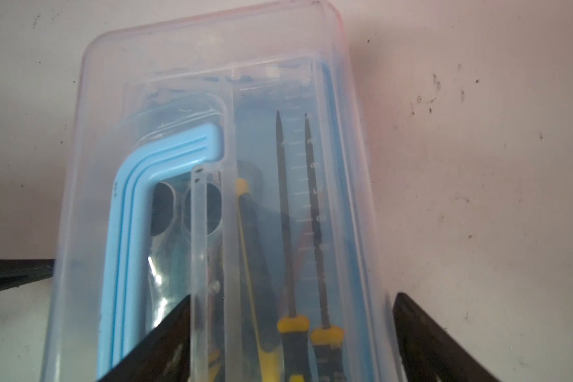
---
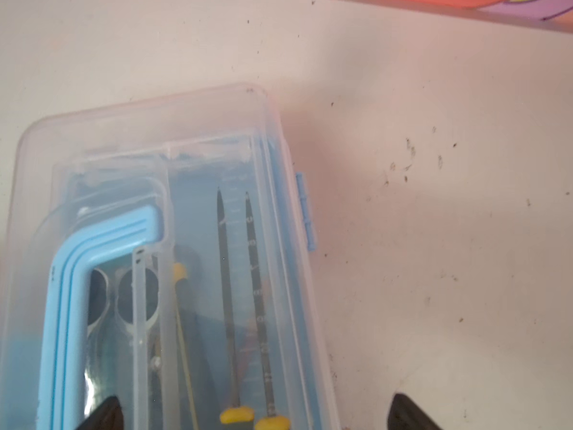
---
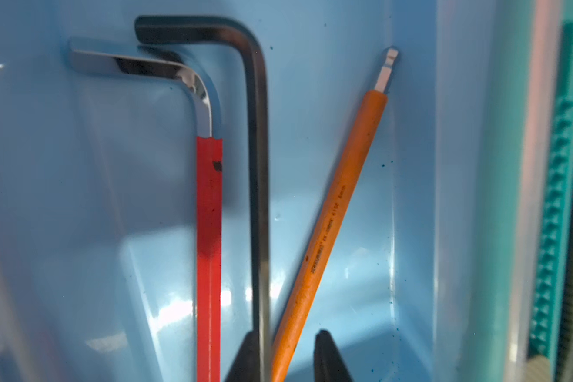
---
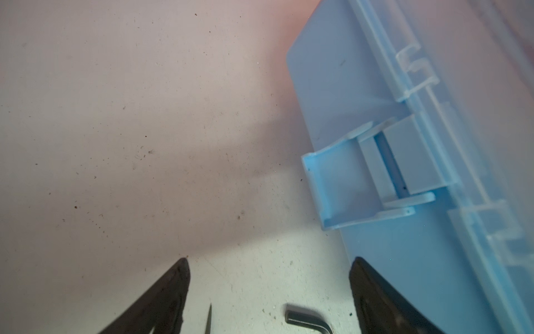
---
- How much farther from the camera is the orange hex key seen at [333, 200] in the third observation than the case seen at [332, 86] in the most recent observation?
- 21 mm
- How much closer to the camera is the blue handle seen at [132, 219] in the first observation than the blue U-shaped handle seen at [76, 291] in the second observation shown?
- 40 mm
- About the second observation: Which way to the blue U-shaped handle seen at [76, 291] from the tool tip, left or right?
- Left
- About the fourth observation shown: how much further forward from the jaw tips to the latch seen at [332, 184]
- 47 mm
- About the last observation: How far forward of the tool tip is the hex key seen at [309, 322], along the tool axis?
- 23 mm
